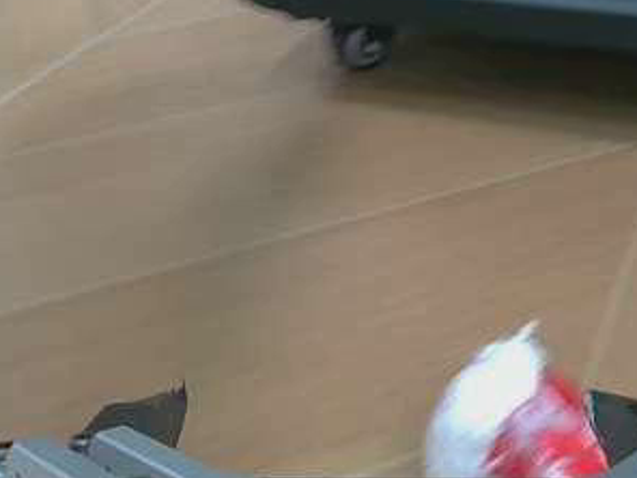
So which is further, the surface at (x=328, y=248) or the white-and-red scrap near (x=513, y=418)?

The surface at (x=328, y=248)

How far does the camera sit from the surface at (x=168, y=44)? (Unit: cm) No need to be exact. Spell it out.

Fifty-eight centimetres

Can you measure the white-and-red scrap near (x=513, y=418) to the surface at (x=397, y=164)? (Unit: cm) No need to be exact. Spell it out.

Twenty-one centimetres

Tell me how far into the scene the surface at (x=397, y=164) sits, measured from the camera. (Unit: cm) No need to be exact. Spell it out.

Forty-three centimetres

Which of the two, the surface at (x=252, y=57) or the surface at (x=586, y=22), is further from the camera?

The surface at (x=252, y=57)

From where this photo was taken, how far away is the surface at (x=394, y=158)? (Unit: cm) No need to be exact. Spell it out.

Forty-four centimetres

